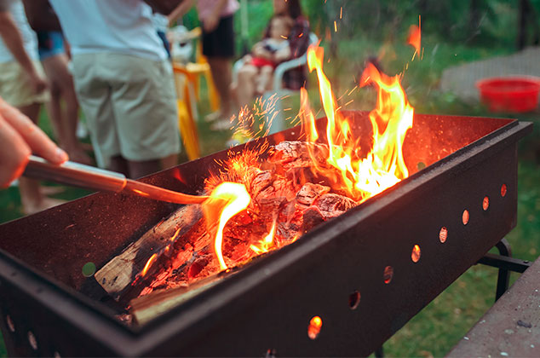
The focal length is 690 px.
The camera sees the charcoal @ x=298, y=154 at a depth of 102.9 cm.
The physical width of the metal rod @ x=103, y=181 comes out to 2.1 cm.
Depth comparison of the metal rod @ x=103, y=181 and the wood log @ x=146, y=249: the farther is the wood log.
